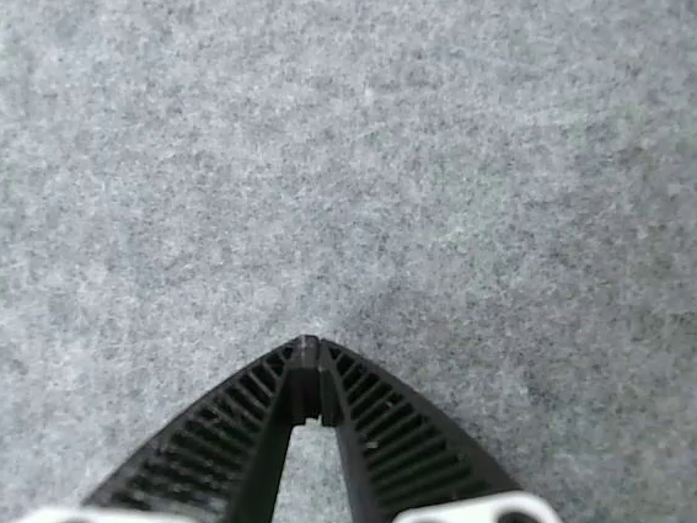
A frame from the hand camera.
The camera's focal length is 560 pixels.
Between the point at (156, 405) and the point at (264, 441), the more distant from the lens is the point at (156, 405).
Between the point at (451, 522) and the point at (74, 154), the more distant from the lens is the point at (74, 154).
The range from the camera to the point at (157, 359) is 141 mm.
